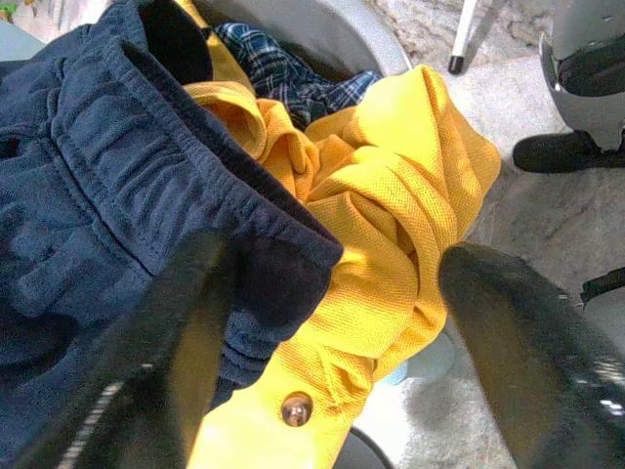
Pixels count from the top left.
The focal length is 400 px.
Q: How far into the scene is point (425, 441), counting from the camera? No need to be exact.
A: 0.69 metres.
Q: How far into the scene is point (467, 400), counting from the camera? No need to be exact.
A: 0.67 metres.
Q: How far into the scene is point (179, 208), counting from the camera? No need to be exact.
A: 0.11 metres.
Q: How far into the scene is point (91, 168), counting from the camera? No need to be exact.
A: 0.12 metres.
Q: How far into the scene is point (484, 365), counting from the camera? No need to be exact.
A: 0.08 metres.
